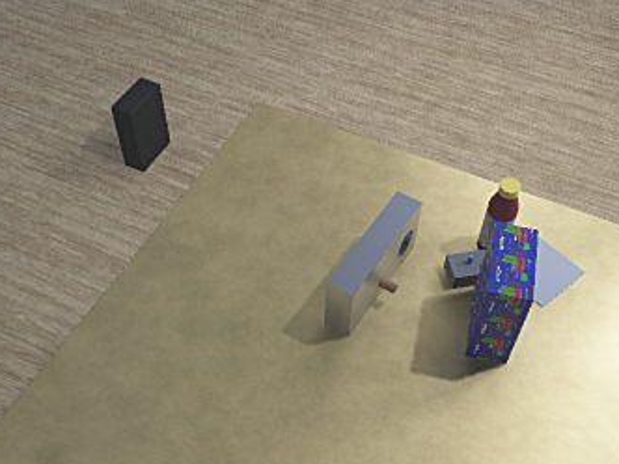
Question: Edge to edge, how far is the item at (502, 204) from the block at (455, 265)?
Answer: 0.5 inches

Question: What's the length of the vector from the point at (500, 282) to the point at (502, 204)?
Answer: 7.2 inches

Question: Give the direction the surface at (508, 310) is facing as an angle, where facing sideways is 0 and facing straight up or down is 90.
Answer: 0°

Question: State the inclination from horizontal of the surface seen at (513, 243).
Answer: 0°

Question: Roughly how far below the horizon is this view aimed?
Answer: 50°

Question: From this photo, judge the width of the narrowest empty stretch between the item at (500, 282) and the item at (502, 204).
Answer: 2.7 inches

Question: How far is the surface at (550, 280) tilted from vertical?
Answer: 90°

